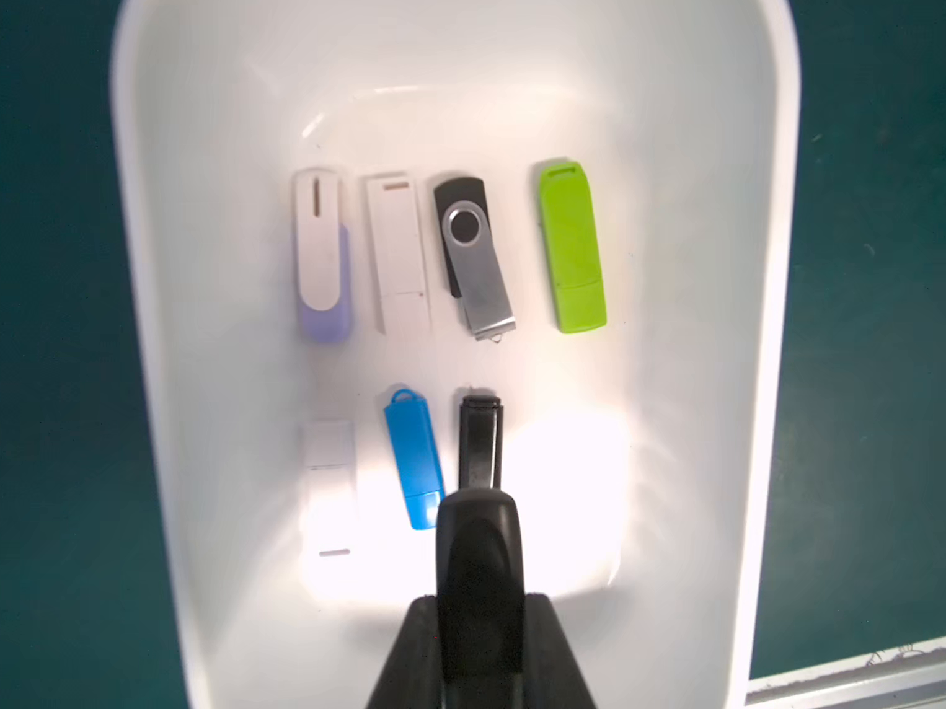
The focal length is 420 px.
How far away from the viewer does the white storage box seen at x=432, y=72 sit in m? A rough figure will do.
The depth is 0.14 m.

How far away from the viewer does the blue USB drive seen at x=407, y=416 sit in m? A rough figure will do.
The depth is 0.17 m.

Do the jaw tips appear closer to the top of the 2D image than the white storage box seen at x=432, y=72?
No.

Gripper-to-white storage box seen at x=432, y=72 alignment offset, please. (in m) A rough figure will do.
0.02 m to the left and 0.10 m up in the end effector's frame.

